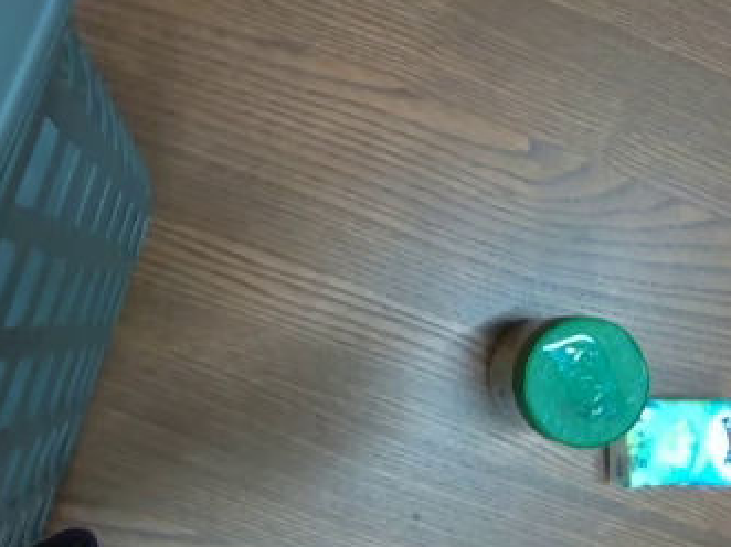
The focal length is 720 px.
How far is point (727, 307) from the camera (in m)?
0.458
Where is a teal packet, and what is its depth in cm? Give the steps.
Location: (674, 451)
Endpoints: (672, 400), (672, 484)
Size in pixels = 484 - 400 = 84 px
Real size: about 4.8 cm
Distance from the camera = focal length * real size / size in pixels = 720 * 4.8 / 84 = 41.1 cm
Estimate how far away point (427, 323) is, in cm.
42.7
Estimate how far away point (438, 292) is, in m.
0.429
